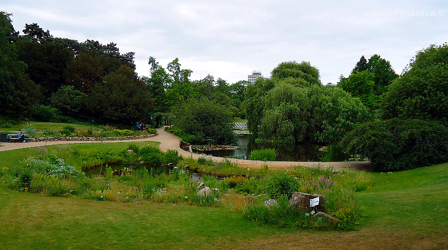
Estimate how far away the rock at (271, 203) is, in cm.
684.2
